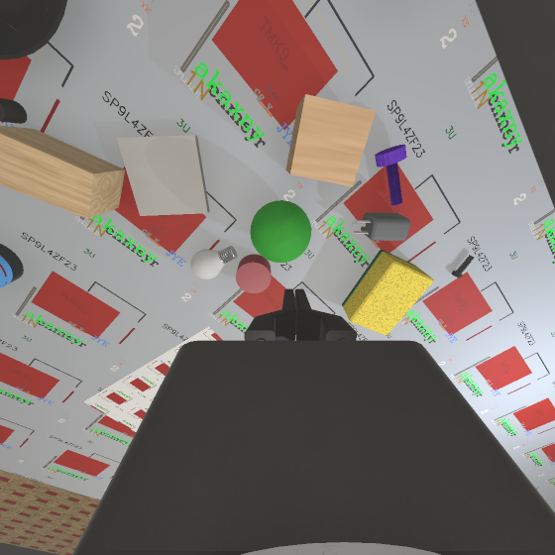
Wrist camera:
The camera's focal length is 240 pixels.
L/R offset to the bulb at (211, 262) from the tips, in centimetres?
left 8.7 centimetres
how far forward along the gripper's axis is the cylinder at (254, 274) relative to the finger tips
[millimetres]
approx. 140 millimetres
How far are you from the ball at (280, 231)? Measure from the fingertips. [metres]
approx. 0.102 metres
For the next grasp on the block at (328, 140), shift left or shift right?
right
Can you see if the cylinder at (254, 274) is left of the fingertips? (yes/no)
yes
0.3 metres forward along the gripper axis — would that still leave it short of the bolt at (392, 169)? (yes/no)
no
